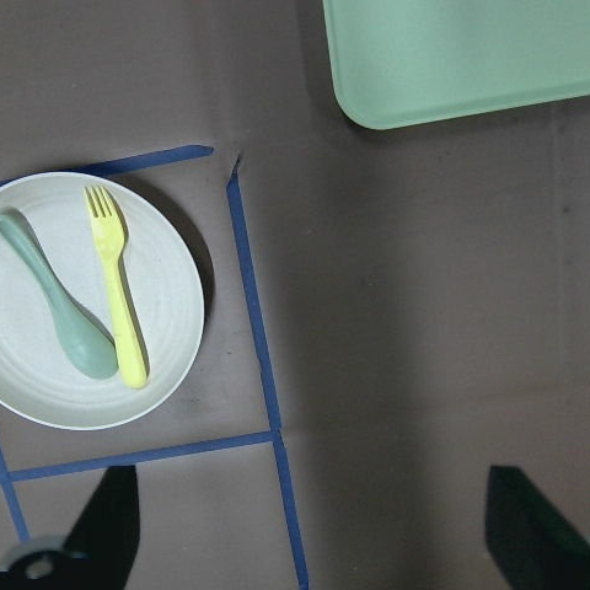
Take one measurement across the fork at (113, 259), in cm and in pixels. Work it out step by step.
True span ≈ 16.2 cm
Edge pixels: (99, 185), (139, 387)
Span in the image = √((139 - 99)² + (387 - 185)²) = 206 px
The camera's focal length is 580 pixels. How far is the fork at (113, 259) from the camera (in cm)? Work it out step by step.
Depth = focal length × true span / span in the image = 580 × 16.2 / 206 = 45.6 cm
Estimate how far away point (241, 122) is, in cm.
42.5
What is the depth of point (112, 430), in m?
0.493
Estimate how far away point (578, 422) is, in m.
0.483
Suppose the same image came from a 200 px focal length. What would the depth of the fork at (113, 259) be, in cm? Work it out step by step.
Depth = focal length × true span / span in the image = 200 × 16.2 / 206 = 15.7 cm
